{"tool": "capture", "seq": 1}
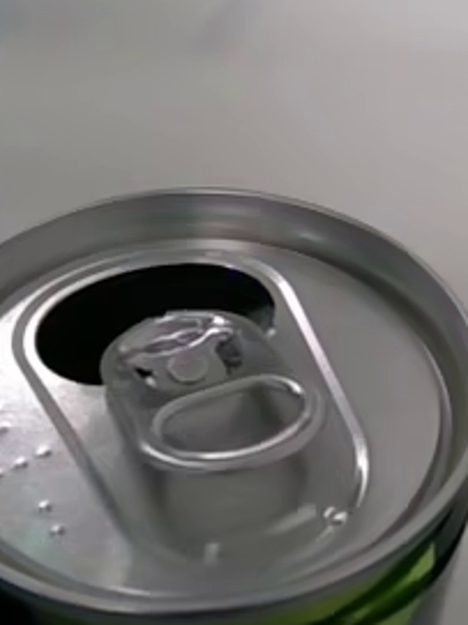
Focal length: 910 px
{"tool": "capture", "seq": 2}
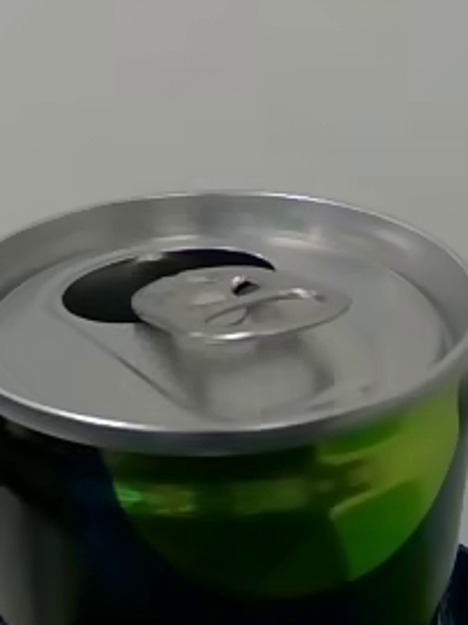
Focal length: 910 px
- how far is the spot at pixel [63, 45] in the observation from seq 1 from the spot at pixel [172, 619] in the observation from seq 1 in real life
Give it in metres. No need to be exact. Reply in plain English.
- The distance is about 0.35 m.
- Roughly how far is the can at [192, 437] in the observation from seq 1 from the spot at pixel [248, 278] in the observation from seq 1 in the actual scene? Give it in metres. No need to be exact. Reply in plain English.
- It's about 0.02 m.
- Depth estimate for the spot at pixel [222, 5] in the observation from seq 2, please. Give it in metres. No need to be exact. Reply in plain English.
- Looks like 0.28 m.
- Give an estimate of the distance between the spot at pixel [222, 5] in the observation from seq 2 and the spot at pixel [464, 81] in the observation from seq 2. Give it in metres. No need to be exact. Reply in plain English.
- 0.08 m or so.
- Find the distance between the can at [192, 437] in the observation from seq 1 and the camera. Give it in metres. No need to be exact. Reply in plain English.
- Somewhere near 0.08 m.
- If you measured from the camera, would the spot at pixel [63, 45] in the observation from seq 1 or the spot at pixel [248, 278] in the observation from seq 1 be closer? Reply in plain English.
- The spot at pixel [248, 278] in the observation from seq 1 is closer to the camera.
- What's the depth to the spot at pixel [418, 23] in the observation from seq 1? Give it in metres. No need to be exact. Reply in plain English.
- Close to 0.40 m.
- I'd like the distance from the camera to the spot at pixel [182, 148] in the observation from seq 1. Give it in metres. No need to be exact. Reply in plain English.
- Roughly 0.31 m.
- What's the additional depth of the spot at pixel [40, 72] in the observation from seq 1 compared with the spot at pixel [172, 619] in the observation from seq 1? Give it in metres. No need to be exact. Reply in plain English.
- 0.30 m farther.
